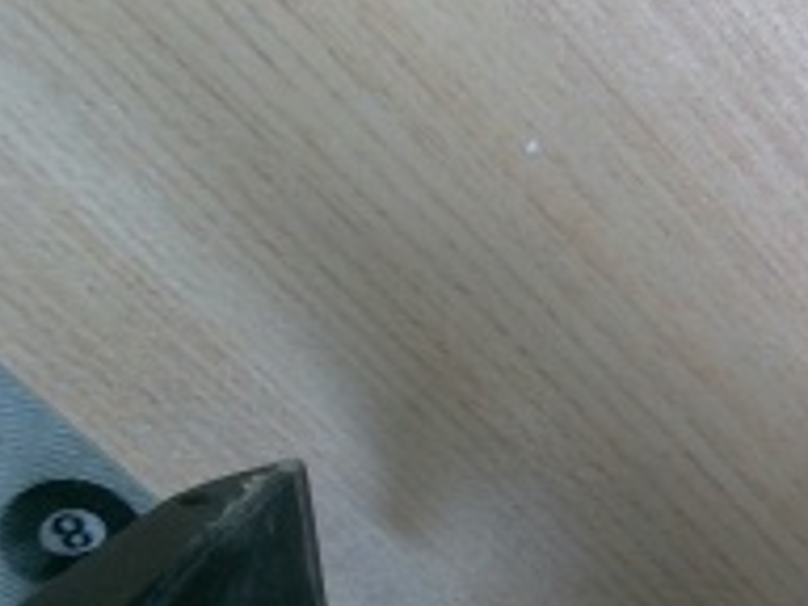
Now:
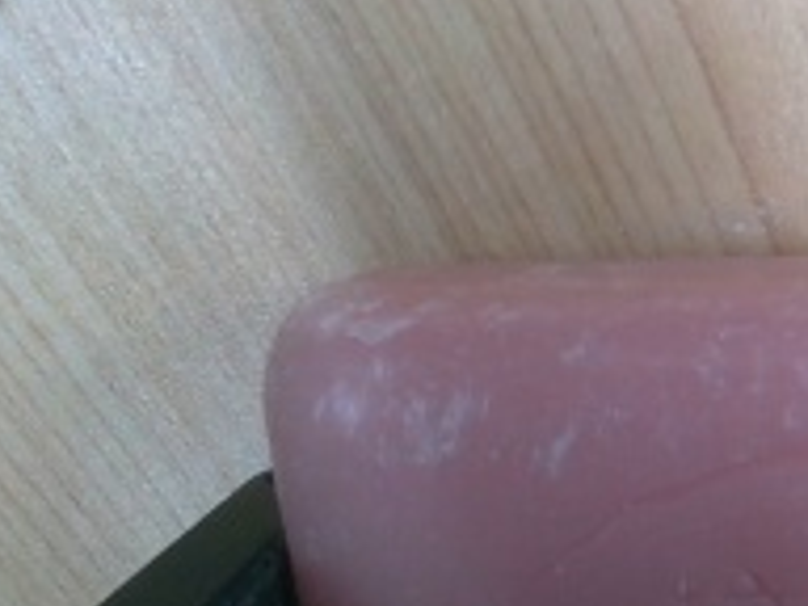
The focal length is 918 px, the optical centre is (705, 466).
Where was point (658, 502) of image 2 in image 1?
out of view
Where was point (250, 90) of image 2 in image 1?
out of view
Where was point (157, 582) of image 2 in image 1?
on the gripper
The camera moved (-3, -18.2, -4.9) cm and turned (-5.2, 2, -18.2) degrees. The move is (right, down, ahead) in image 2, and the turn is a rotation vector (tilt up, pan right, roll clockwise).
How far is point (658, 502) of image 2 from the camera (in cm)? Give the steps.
In image 1: out of view, so can't triangulate
Estimated depth ≈ 6.2 cm
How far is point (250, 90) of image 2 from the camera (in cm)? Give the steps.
In image 1: out of view, so can't triangulate
Estimated depth ≈ 8.3 cm
